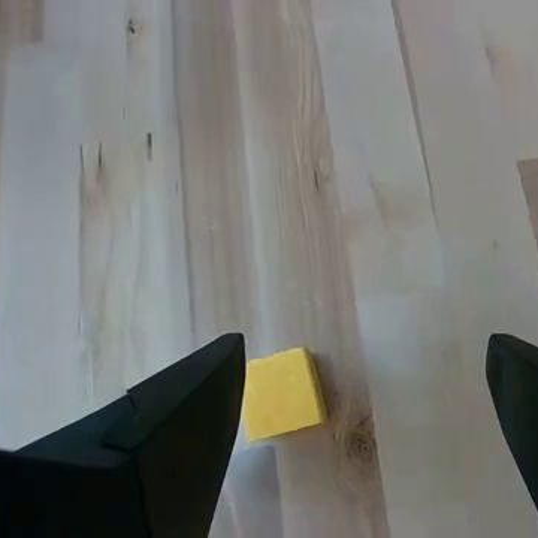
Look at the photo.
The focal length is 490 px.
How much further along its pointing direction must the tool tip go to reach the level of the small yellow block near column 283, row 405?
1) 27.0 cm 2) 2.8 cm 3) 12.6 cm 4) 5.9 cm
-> 4
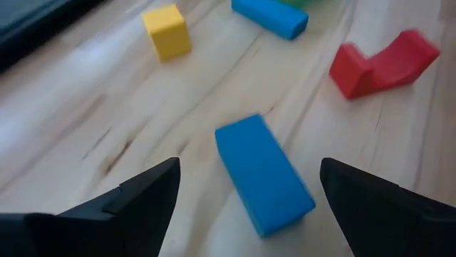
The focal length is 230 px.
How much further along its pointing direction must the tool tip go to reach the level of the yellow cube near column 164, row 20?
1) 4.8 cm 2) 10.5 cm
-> 2
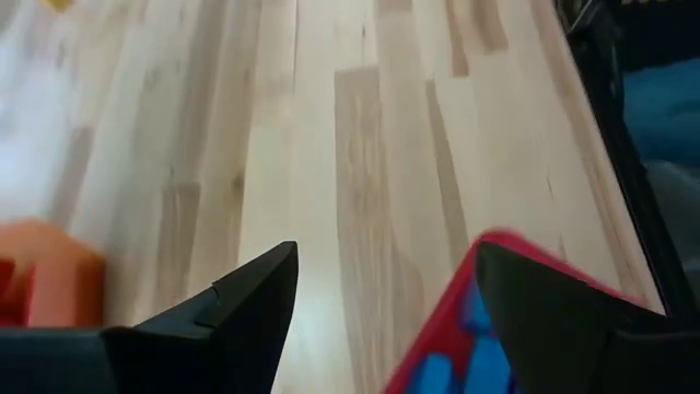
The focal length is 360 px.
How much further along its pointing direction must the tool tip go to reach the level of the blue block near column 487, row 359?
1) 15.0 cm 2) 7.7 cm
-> 2
